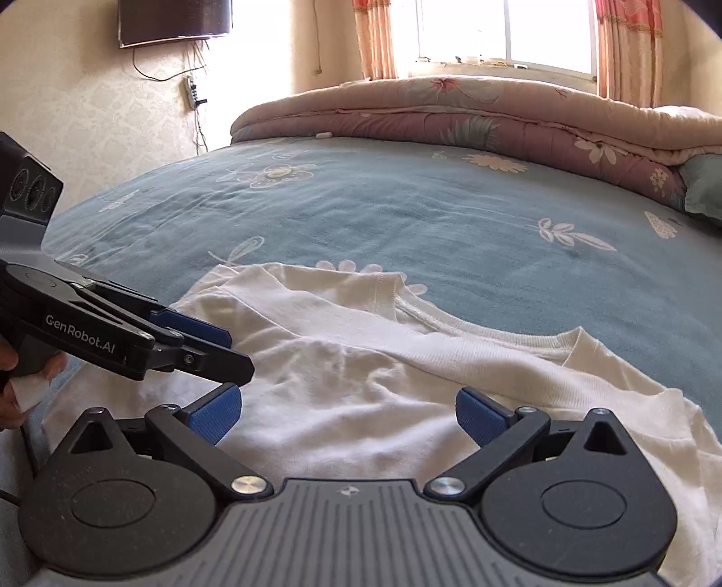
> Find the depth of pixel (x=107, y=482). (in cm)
4.7 centimetres.
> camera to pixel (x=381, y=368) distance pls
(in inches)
7.7 inches.
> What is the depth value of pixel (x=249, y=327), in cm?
22.4 centimetres.
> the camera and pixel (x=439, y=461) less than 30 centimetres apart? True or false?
True.
